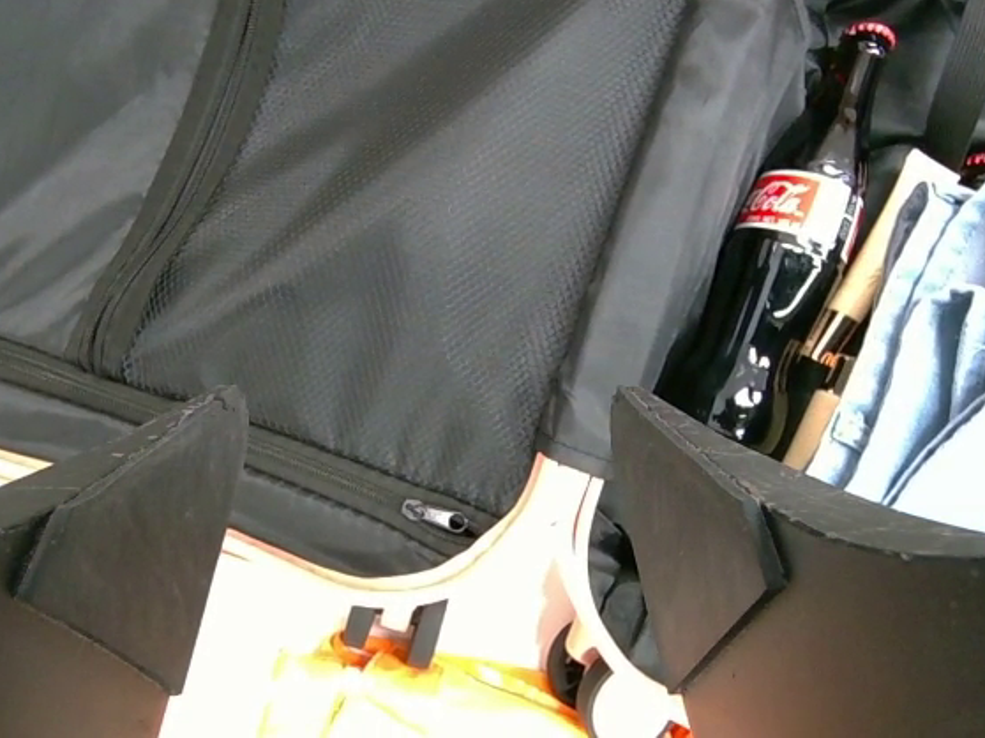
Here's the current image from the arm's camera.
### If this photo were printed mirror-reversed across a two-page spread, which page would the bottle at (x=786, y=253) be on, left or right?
left

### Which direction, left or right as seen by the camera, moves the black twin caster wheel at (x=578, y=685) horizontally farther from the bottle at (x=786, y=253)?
left

